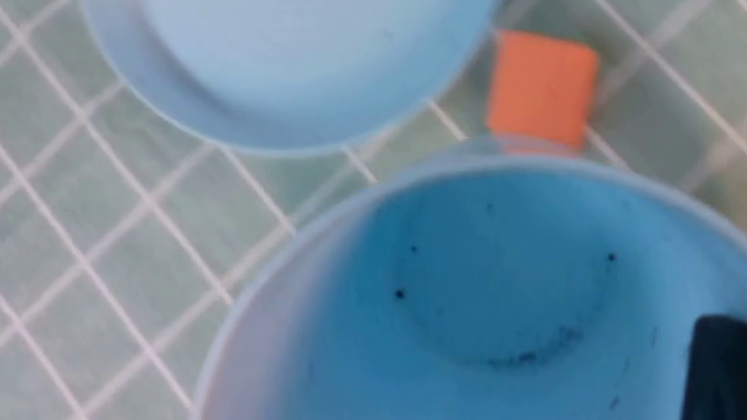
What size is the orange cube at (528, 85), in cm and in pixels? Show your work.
Actual span: about 4.0 cm
Edge pixels: (491, 78), (592, 99)
Apparent span = sqrt((592 - 491)^2 + (99 - 78)^2) = 103 px
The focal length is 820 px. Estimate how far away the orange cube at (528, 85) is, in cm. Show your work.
Distance = focal length * actual span / apparent span = 820 * 4.0 / 103 = 31.8 cm
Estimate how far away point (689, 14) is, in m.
0.355
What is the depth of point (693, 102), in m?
0.349
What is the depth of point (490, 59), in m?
0.360
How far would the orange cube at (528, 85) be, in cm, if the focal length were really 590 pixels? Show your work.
Distance = focal length * actual span / apparent span = 590 * 4.0 / 103 = 22.9 cm
